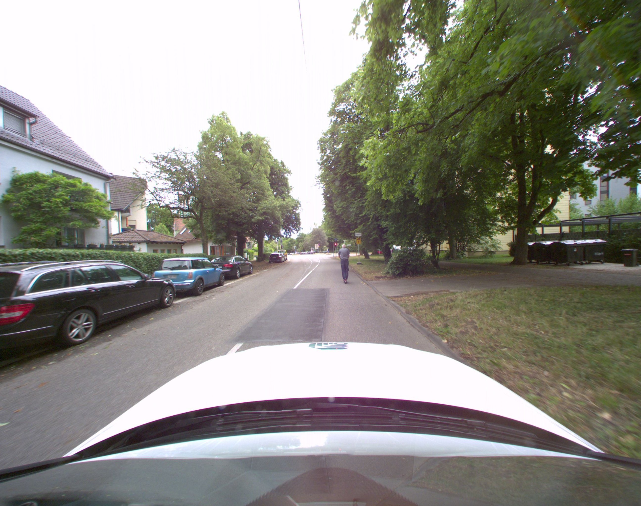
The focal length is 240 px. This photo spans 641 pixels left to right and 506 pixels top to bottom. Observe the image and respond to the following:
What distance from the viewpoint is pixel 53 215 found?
1181cm

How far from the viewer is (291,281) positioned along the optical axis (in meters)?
12.6

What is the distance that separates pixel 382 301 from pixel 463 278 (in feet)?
19.6

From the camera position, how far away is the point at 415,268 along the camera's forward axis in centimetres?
1308

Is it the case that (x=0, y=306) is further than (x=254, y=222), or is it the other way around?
(x=254, y=222)

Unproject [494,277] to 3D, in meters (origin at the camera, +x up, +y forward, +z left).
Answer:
(-1.14, 10.55, -7.46)

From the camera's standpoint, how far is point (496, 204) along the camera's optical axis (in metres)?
19.4

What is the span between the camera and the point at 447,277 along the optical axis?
11.4 meters

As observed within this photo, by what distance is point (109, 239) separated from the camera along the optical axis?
680 inches

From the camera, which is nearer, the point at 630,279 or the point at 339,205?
the point at 630,279

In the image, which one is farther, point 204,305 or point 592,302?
point 204,305

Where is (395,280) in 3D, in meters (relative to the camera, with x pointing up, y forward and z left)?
(-1.36, 11.29, -3.32)

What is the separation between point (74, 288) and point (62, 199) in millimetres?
12006

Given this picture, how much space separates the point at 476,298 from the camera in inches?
255

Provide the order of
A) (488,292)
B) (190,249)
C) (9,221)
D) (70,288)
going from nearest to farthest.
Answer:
(70,288) < (488,292) < (9,221) < (190,249)

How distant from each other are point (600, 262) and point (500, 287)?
12.7m

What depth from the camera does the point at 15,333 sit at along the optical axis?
343 cm

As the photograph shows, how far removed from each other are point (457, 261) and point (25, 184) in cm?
2729

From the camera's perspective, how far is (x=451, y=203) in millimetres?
12315

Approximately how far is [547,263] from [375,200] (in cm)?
1247

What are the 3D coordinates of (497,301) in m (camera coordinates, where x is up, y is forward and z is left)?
(-1.17, 5.74, -4.13)

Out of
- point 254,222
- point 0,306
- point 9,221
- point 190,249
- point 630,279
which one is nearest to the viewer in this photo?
point 0,306

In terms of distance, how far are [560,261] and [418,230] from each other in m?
9.49
